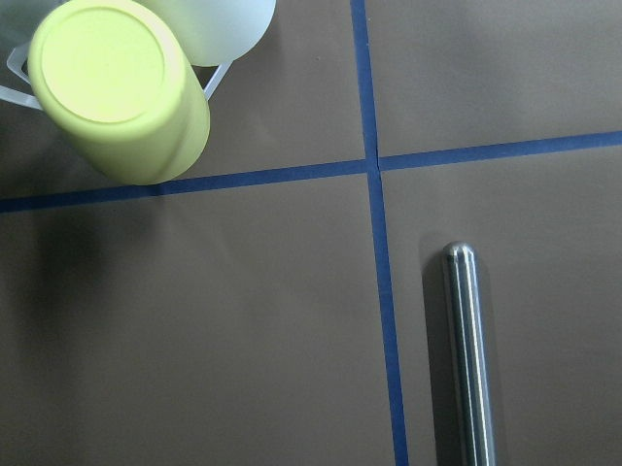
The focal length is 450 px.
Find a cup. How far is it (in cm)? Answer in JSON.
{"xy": [113, 78], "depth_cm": 17.1}
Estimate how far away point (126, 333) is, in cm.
33.6
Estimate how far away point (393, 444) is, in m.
0.33
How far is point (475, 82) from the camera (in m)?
0.32
